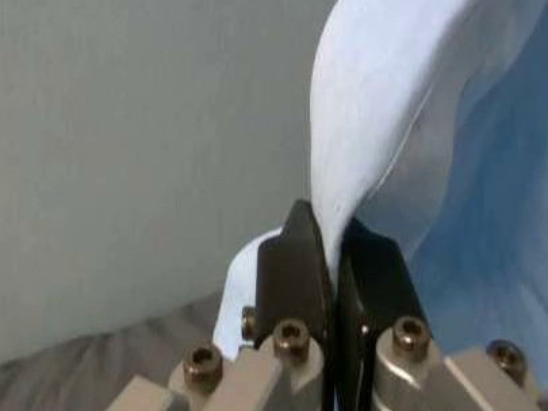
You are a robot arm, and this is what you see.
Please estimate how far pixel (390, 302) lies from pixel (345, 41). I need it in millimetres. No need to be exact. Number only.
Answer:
59
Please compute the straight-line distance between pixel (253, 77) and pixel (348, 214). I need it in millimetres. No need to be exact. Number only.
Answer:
340
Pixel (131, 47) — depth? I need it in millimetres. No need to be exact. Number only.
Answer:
429
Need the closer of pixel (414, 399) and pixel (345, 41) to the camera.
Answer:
pixel (414, 399)
